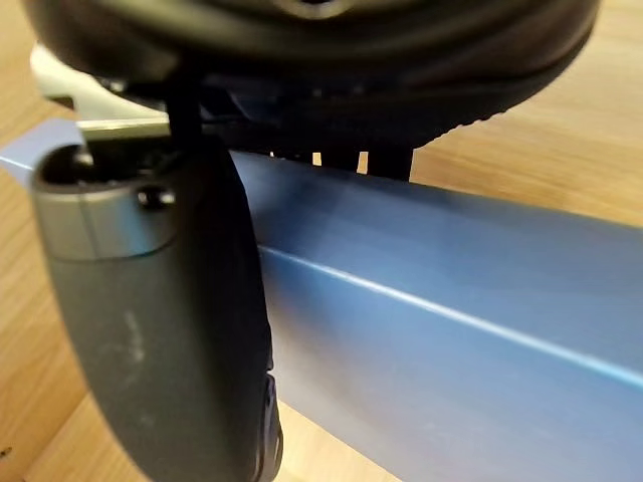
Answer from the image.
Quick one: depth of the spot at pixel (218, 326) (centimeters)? 6.1
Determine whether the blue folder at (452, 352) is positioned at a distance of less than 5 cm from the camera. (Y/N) N
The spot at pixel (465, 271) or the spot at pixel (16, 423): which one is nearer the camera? spot at pixel (465, 271)
